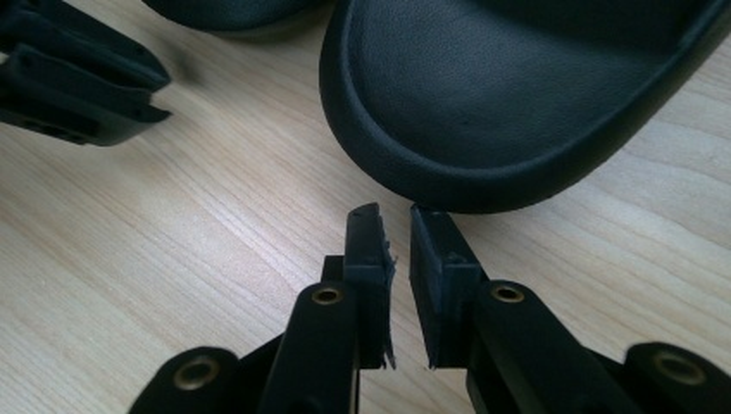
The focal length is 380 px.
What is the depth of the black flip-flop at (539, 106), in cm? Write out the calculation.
Physical size ≈ 7.4 cm
Edges: (324, 106), (659, 106)
Size in pixels = 659 - 324 = 335 px
Distance = focal length · physical size / size in pixels = 380 · 7.4 / 335 = 8.4 cm
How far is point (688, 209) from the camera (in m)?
0.120
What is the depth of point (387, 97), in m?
0.086
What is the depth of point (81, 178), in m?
0.144
